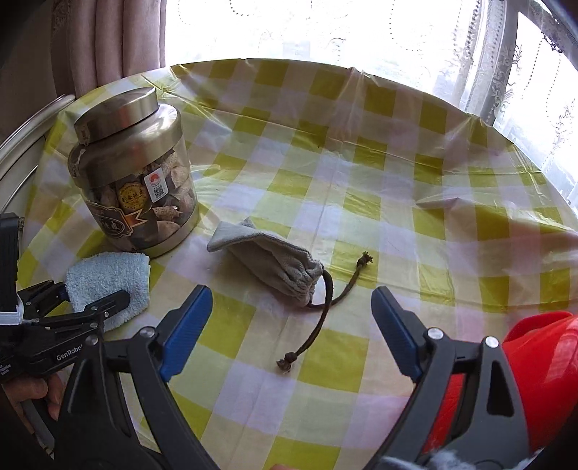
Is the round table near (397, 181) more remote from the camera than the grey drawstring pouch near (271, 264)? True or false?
true
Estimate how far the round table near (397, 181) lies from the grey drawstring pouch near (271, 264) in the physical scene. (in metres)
Best guess: 0.265 metres.
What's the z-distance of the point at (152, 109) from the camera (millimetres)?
About 159 millimetres from the camera.
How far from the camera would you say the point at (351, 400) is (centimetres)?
Depth: 14.1 centimetres.
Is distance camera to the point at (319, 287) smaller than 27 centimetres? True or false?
true
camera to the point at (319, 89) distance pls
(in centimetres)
Looks like 35.4 centimetres.
